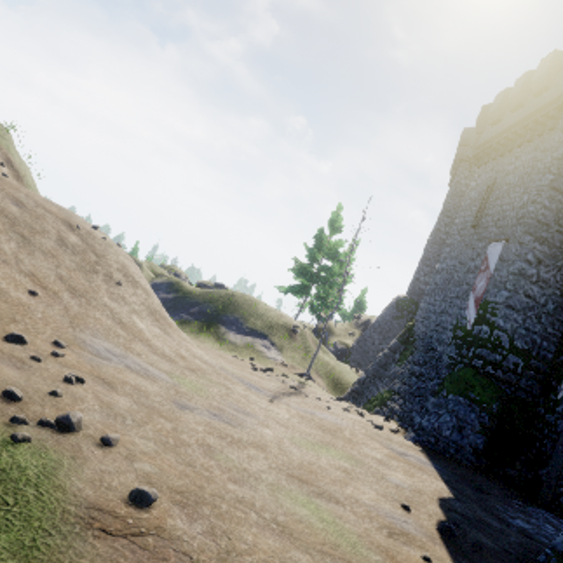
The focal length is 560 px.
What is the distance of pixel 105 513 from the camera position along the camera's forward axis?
6.27 meters

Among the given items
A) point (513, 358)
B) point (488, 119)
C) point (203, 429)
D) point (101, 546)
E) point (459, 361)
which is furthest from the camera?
point (488, 119)

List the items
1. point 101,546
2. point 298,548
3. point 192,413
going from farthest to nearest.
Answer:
point 192,413 > point 298,548 > point 101,546

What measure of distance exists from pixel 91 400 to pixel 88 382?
2.71ft

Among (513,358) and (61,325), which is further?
(513,358)

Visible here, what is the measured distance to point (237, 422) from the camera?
1166 cm

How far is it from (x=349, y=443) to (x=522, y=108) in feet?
61.9

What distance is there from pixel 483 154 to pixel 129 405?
83.4 feet

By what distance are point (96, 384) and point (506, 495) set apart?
41.3 ft

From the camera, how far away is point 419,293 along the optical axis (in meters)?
49.7

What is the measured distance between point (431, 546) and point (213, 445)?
3.75m

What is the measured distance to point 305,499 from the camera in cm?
894

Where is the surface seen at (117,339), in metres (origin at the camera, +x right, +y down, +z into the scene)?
(-3.55, 1.15, 13.39)

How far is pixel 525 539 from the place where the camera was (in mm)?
12478

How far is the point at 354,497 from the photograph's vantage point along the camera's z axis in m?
10.2

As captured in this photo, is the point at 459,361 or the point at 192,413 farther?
the point at 459,361

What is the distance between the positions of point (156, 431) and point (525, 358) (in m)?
15.7

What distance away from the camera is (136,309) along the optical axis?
1619 cm

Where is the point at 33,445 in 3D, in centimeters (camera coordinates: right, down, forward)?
(-269, 174, 703)

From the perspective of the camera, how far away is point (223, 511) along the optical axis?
23.7ft

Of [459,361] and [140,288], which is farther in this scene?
[459,361]

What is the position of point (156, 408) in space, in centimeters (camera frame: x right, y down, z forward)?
(-200, 201, 1007)

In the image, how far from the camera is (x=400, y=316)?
160 feet
